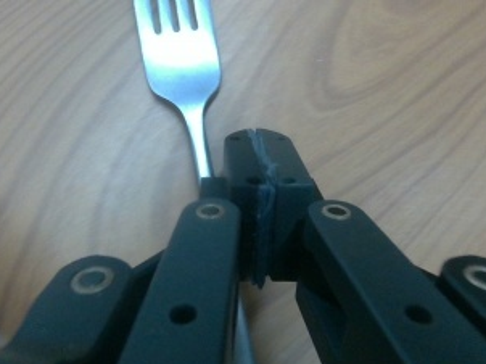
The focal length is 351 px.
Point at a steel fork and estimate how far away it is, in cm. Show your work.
Location: (180, 48)
Edges: (154, 91), (219, 80)
Size in the image = √((219 - 154)² + (91 - 80)²) = 66 px
Actual size ≈ 2.1 cm
Distance from the camera = focal length · actual size / size in the image = 351 · 2.1 / 66 = 11.2 cm
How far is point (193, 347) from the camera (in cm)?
4.8
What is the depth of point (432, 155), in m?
0.122
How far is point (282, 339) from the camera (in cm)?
11.0
